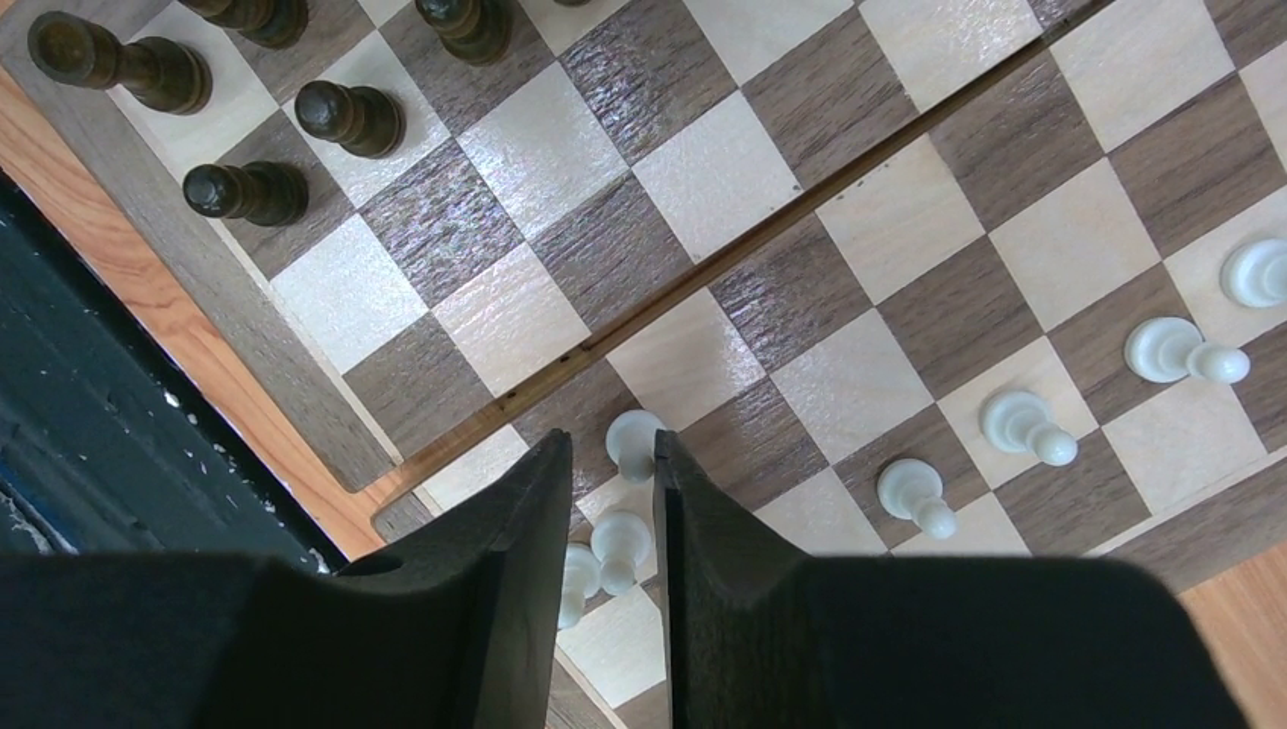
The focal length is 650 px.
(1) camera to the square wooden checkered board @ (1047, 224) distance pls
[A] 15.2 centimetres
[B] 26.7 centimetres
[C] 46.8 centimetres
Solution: A
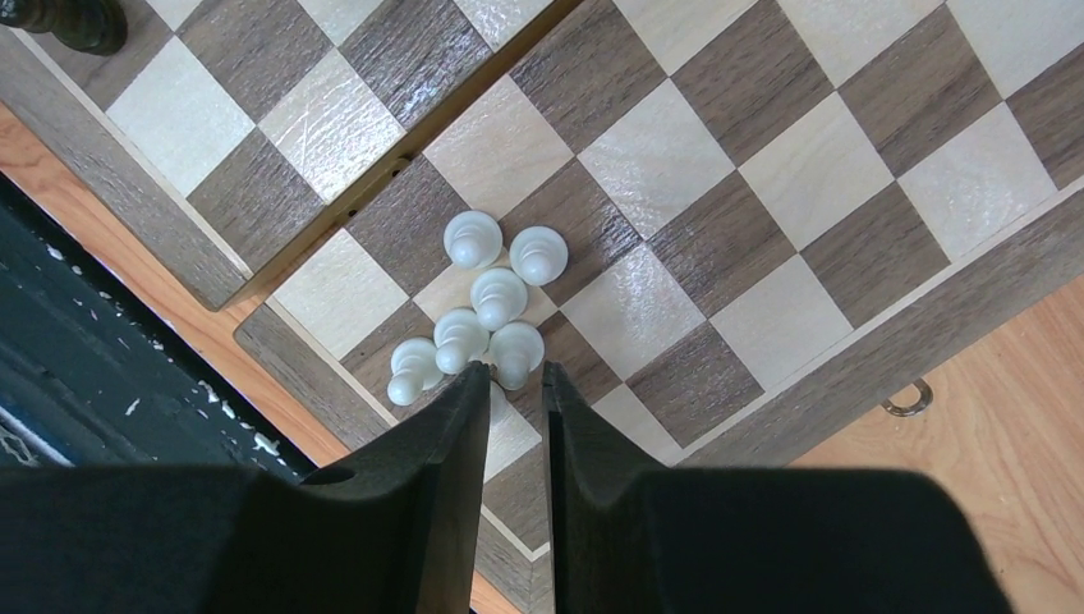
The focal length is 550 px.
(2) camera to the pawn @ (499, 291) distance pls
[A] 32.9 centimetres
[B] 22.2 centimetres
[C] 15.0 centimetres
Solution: C
